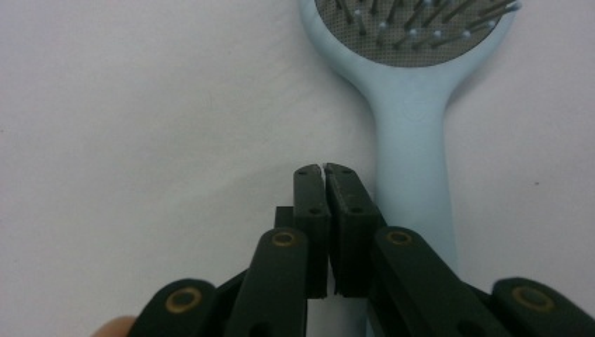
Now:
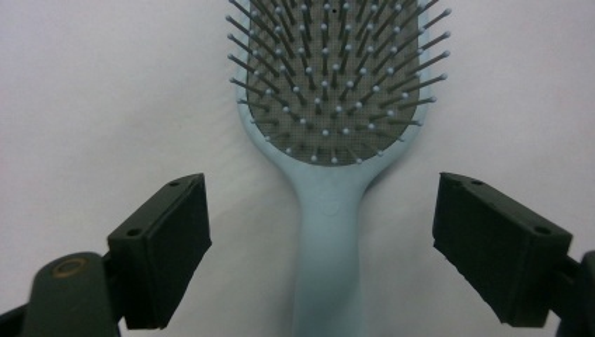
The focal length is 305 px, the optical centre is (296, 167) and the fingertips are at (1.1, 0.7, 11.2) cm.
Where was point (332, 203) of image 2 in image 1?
[417, 108]
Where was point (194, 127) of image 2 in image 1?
[246, 52]
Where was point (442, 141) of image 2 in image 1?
[526, 54]
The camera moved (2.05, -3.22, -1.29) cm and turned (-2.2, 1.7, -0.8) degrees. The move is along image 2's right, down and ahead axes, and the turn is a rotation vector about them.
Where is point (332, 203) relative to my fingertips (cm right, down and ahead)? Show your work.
In image 1: (417, 108)
Lens distortion: small
Corrected for the turn = (417, 108) rotated by (2.2, -1.7, 0.8) degrees = (408, 98)
Shift in y = 98 - 203 = -105 px
Pixels from centre = 98 - 167 = -69 px
Depth = (focal length × move down - pixels from centre × move ahead) / shift = (305 × (-3.22) - (-69) × (-1.29)) / (-105) = (-982.1 - 89.01) / (-105) = -1071.11 / (-105) = 10.2 cm
Right of the camera = (x - centre x) × depth / focal length = (332 - 296) × 10.2 / 305 = 1.2 cm
Down from the camera = (y - centre y) × depth / focal length = (203 - 167) × 10.2 / 305 = 1.2 cm
From the fingertips = (right, down, depth) - fingertips = (1.2, 1.2, 10.2) - (1.1, 0.7, 11.2) = (0.1, 0.5, -1.0) cm
Between the fingers? yes
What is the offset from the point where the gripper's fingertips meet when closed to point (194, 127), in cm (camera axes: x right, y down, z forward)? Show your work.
In image 1: (246, 52)
Lens distortion: small
Corrected for the turn = (246, 52) rotated by (2.2, -1.7, 0.8) degrees = (238, 37)
Shift in y = 37 - 127 = -90 px
Pixels from centre = 37 - 167 = -130 px
Depth = (focal length × move down - pixels from centre × move ahead) / shift = (305 × (-3.22) - (-130) × (-1.29)) / (-90) = (-982.1 - 167.7) / (-90) = -1149.8 / (-90) = 12.8 cm
Right of the camera = (x - centre x) × depth / focal length = (194 - 296) × 12.8 / 305 = -4.3 cm
Down from the camera = (y - centre y) × depth / focal length = (127 - 167) × 12.8 / 305 = -1.7 cm
From the fingertips = (right, down, depth) - fingertips = (-4.3, -1.7, 12.8) - (1.1, 0.7, 11.2) = (-5.4, -2.4, 1.6) cm
Between the fingers? no
